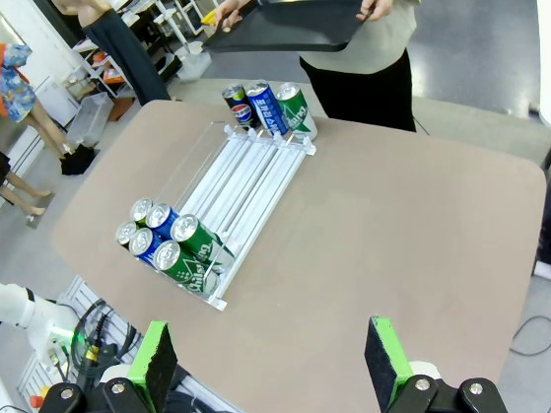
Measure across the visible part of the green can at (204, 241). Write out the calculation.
Physical span ~ 4.7 cm
Edges: (193, 254), (212, 233)
Span in pixels = sqrt((212 - 193)**2 + (254 - 233)**2) = 28 px
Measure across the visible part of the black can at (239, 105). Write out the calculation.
Physical span ~ 11.3 cm
Edges: (230, 85), (251, 128)
Span in pixels = sqrt((251 - 230)**2 + (128 - 85)**2) = 48 px
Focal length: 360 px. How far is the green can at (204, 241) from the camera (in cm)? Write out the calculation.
Depth = focal length * physical span / span in pixels = 360 * 4.7 / 28 = 60.4 cm
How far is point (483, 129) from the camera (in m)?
1.640
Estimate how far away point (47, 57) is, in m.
3.240
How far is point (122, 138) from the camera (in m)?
1.096
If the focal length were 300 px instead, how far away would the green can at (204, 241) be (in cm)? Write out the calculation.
Depth = focal length * physical span / span in pixels = 300 * 4.7 / 28 = 50.4 cm
